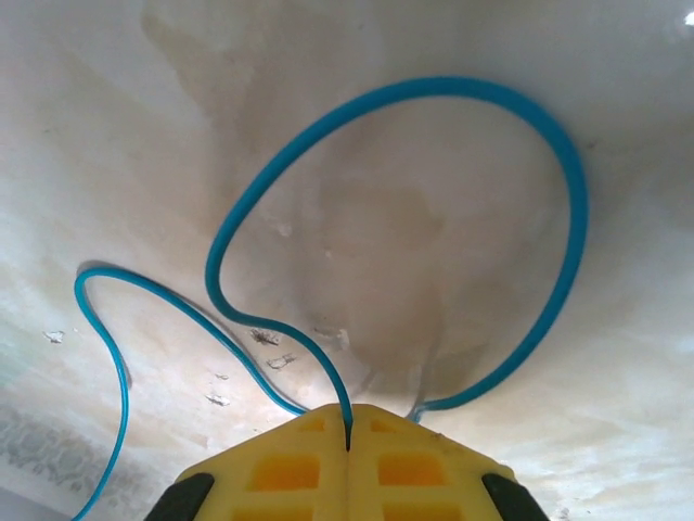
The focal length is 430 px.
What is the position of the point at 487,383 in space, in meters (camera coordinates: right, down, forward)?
(0.027, 0.022, 0.081)

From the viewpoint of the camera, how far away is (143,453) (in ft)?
0.660

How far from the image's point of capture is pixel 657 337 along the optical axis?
0.199ft

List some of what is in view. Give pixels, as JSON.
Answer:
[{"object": "blue cable", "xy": [325, 130]}]

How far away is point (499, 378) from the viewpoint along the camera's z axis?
0.258ft

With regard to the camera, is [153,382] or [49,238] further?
[153,382]

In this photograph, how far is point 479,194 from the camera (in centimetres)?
5.3

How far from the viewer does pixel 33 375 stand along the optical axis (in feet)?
0.537

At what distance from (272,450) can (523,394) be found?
4.7cm

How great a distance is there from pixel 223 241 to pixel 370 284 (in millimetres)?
27

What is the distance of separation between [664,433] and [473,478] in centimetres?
4.1

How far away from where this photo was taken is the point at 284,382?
10.5 centimetres

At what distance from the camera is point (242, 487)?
0.201 feet

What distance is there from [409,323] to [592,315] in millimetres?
28

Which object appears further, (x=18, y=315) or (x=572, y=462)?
(x=18, y=315)

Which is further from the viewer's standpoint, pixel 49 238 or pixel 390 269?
pixel 49 238

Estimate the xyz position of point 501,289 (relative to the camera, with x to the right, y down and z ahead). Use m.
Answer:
(0.023, 0.004, 0.063)

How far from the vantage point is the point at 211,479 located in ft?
0.206
